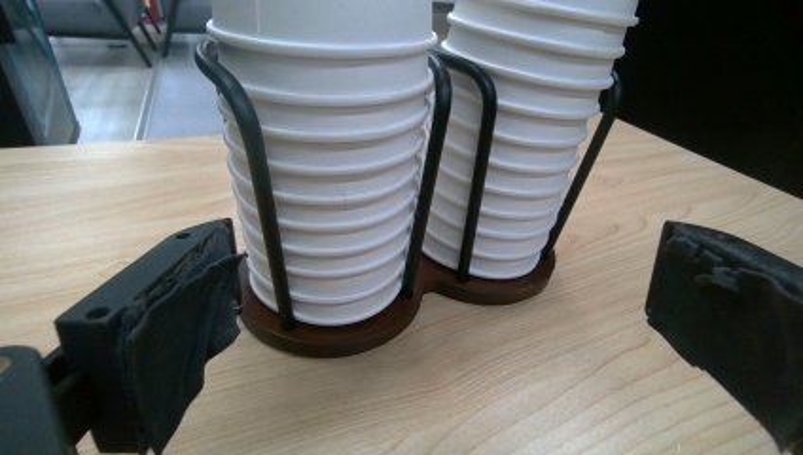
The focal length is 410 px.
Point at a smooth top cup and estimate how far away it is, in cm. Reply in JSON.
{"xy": [332, 23], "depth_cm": 12.6}
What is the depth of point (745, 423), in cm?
19.4
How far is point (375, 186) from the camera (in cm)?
16.4
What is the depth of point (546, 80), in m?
0.178
